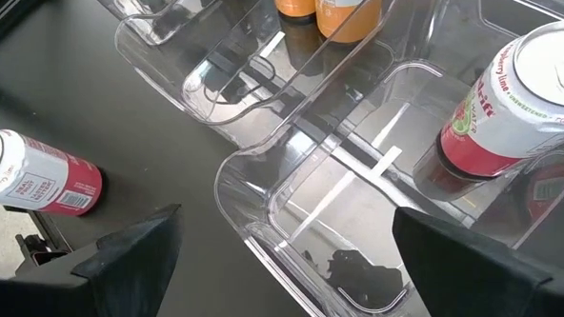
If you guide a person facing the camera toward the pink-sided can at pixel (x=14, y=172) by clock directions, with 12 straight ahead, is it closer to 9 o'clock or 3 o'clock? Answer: 3 o'clock
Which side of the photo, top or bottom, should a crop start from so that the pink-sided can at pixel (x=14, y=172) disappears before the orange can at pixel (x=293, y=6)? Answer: bottom
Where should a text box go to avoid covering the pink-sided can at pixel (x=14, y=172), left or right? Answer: right
